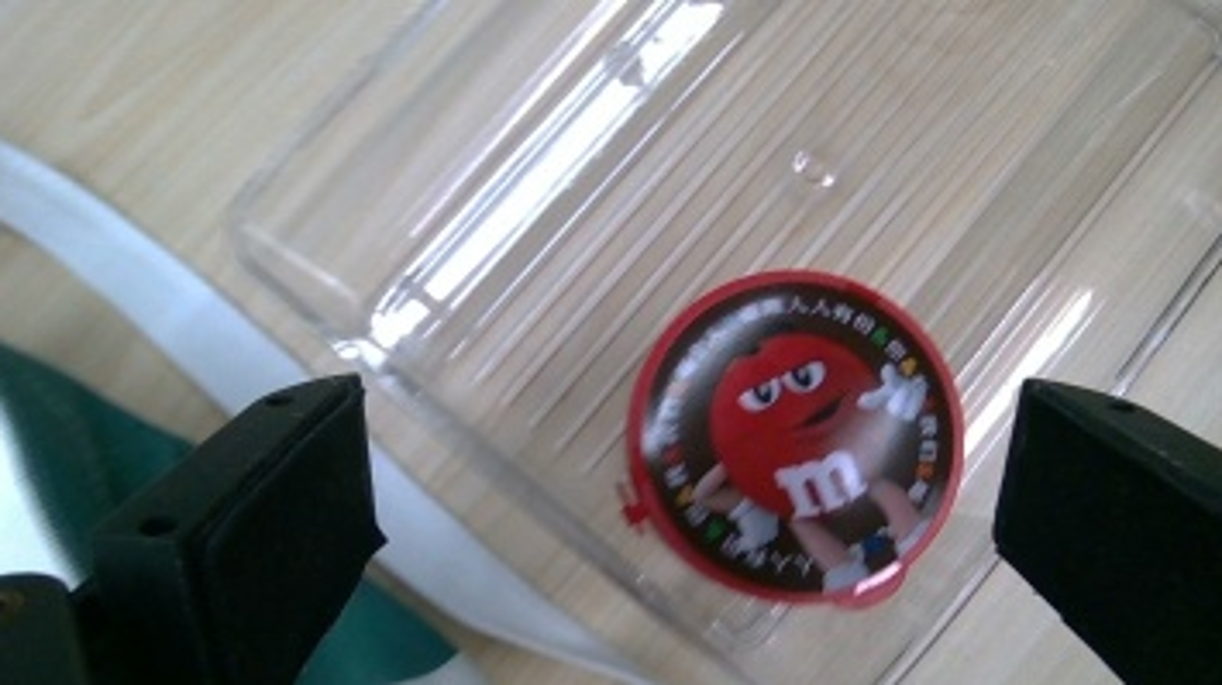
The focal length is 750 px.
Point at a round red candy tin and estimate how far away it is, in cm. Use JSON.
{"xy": [793, 418], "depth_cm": 14.2}
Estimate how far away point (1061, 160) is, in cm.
23.5
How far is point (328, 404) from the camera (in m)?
0.090
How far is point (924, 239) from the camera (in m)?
0.231
